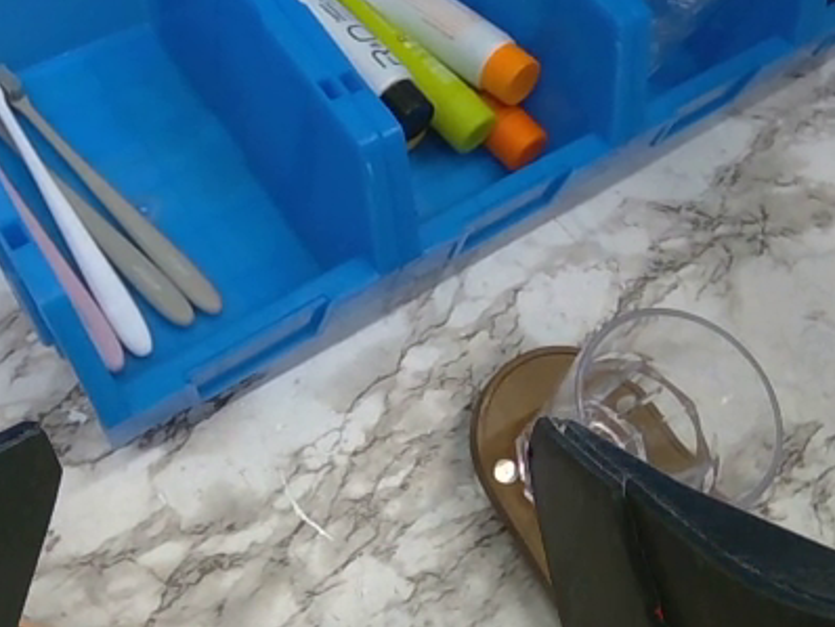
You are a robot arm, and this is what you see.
Looking down from my wrist, is the bin at (250, 357) off to my left? True or false?

true

Along the gripper's axis, how far is the bin at (250, 357) ahead of the jaws in inches? Leave out the unit.

5.9

